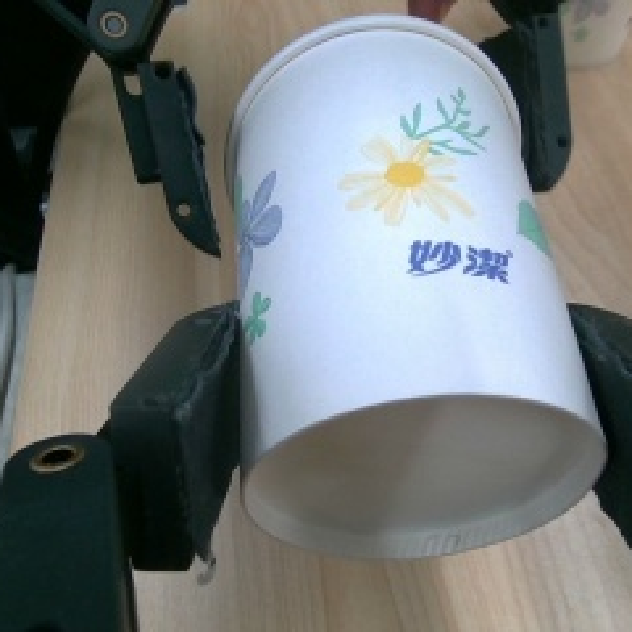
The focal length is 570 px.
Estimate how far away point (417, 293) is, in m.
0.071
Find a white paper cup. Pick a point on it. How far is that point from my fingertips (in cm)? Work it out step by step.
Where the fingertips would meet: at (399, 348), depth: about 11.2 cm
White paper cup: at (422, 438), depth: about 7.1 cm
Forward = object depth - fingertip depth = 7.1 - 11.2 = -4.1 cm
Right of the fingertips: about 0.0 cm
Down from the fingertips: about 0.9 cm
Total distance = sqrt(forward^2 + right^2 + down^2) = sqrt((-4.1)^2 + 0.0^2 + 0.9^2) = 4.2 cm
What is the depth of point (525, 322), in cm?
7.3
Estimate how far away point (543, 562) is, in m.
0.177
